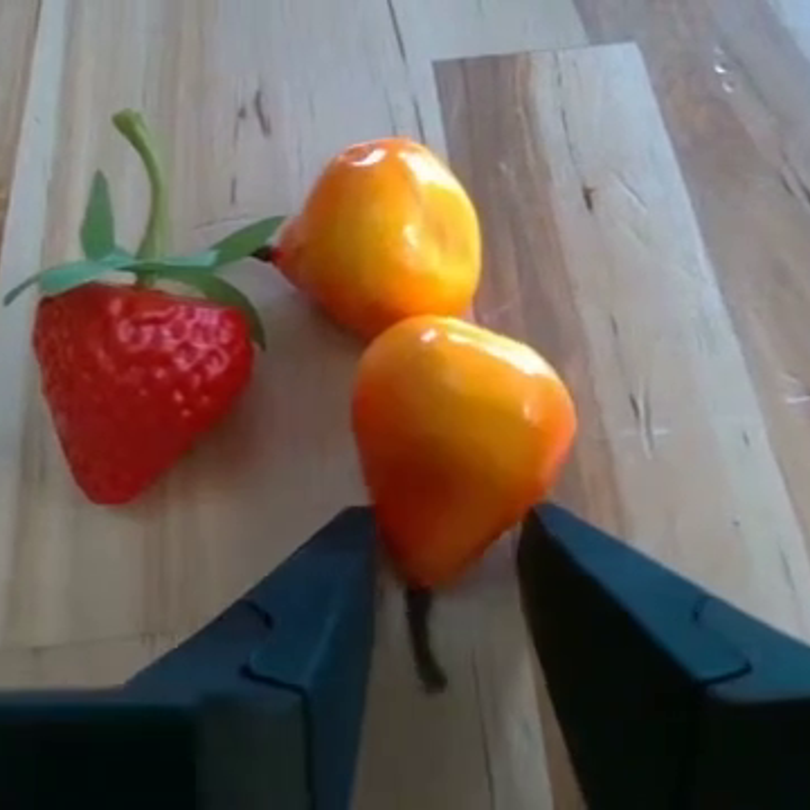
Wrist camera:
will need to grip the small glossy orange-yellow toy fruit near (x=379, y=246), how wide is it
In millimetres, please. 29 millimetres
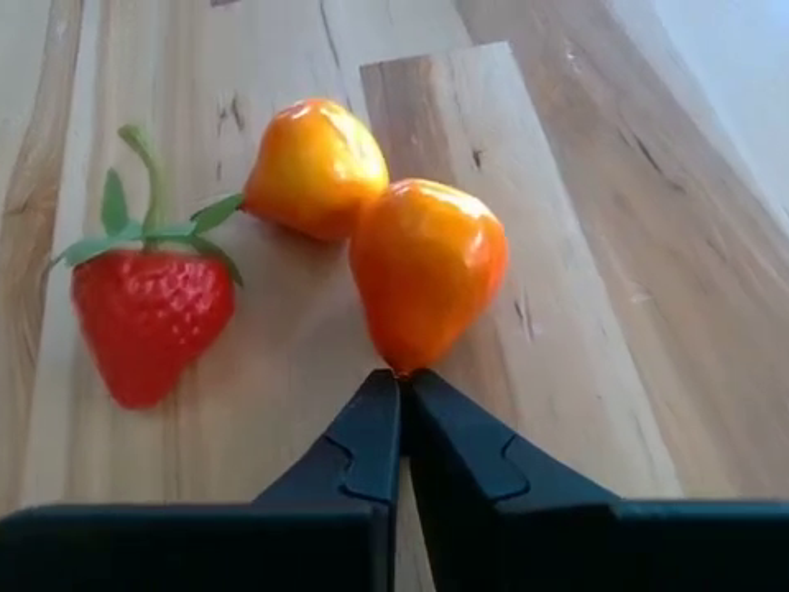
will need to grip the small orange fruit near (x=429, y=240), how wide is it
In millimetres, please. 31 millimetres
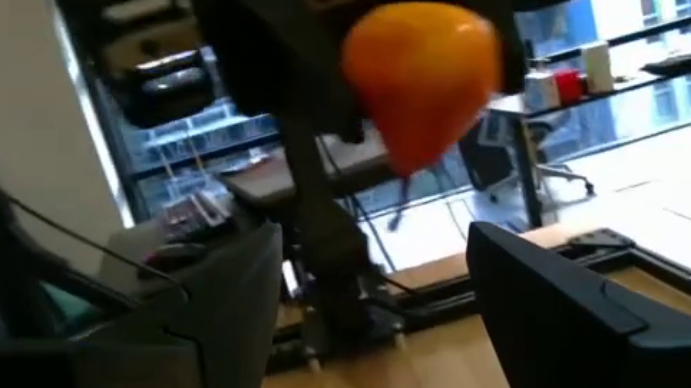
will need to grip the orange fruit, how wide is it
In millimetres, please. 30 millimetres
